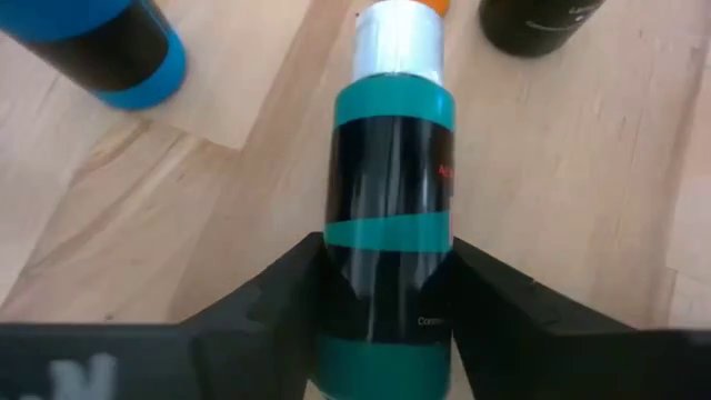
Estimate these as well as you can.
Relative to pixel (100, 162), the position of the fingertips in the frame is lower.
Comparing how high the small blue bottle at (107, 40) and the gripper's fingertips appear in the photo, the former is higher.
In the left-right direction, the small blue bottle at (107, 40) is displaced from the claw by 7cm left.
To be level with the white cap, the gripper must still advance 1cm.
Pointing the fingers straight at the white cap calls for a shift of 0cm right and 7cm up.
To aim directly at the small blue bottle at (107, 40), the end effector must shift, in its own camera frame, up.
